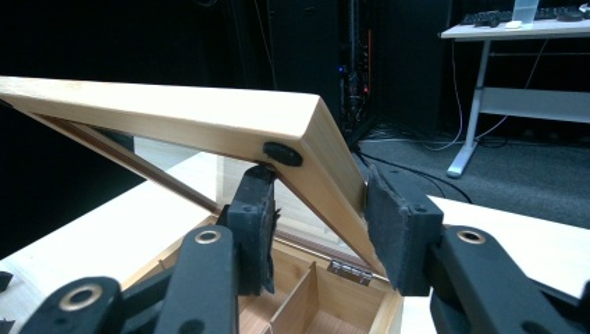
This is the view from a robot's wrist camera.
Operator: Are the camera and point (199, 75) separated by more than 100 in? (Y/N)
Robot: N
Operator: Would you say the metal hinge at (351, 272) lies more than 5.5 in from where the camera is? (Y/N)
Robot: Y
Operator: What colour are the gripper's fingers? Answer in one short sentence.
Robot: The gripper's fingers are black or dark grey.
Operator: what depth is point (560, 180) at
Robot: 57 in
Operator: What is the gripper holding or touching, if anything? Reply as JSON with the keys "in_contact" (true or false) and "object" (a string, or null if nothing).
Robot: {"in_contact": true, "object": "the raised lid of a wooden box"}
Operator: What's the depth to point (451, 25)?
Robot: 66 in
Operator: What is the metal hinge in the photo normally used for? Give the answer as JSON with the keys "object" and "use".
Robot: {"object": "metal hinge", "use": "joining two parts so that one can swing open and shut"}
